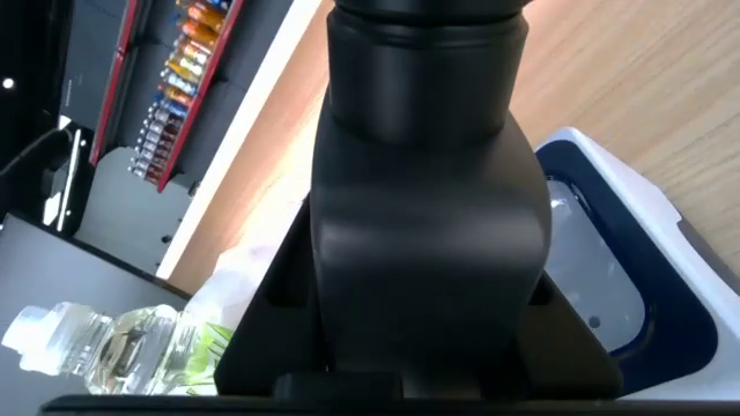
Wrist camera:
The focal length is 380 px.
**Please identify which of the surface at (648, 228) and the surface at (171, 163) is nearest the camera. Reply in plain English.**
Comparing the surface at (648, 228) with the surface at (171, 163), the nearer to the camera is the surface at (648, 228).

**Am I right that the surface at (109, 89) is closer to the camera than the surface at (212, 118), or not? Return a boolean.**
True

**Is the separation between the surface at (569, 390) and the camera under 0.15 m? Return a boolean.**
True

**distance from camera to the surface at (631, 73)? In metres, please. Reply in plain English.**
In this image, the depth of the surface at (631, 73) is roughly 0.22 m.

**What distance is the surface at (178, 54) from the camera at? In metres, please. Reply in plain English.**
In camera coordinates, the surface at (178, 54) has a depth of 1.74 m.

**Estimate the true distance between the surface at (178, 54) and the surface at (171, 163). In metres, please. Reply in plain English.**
The estimated distance from the surface at (171, 163) to the surface at (178, 54) is 0.60 m.

